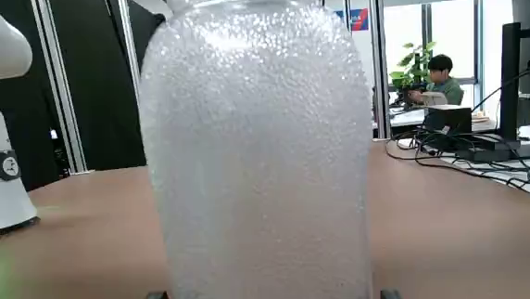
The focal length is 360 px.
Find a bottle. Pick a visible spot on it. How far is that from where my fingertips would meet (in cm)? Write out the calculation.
Where the fingertips would meet: pixel (278, 295), depth ≈ 15.6 cm
Bottle: pixel (256, 98), depth ≈ 10.4 cm
Ahead = object depth - fingertip depth = 10.4 - 15.6 = -5.2 cm
Right of the fingertips ≈ -0.4 cm
Down from the fingertips ≈ -7.5 cm
Total distance = √(ahead² + right² + down²) = √((-5.2)² + (-0.4)² + (-7.5)²) = 9.1 cm
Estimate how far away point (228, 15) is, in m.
0.105
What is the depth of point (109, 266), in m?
0.481
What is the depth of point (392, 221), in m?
0.534
